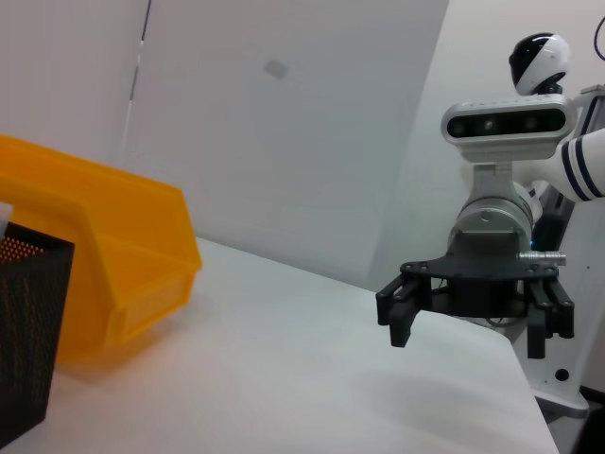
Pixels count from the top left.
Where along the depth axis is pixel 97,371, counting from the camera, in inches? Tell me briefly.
The z-distance from the camera to pixel 97,371 is 16.0 inches.
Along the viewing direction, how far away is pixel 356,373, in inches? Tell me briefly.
The distance between the lens and pixel 356,373 is 20.3 inches.
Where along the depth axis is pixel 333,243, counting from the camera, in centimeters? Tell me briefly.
From where the picture was taken, pixel 333,243 is about 81.3 centimeters away.
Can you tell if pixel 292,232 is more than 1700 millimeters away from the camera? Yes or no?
No.
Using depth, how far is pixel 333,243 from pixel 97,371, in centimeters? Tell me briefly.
The distance separating pixel 333,243 and pixel 97,371 is roughly 45.5 centimeters.
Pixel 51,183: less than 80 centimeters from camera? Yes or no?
Yes.
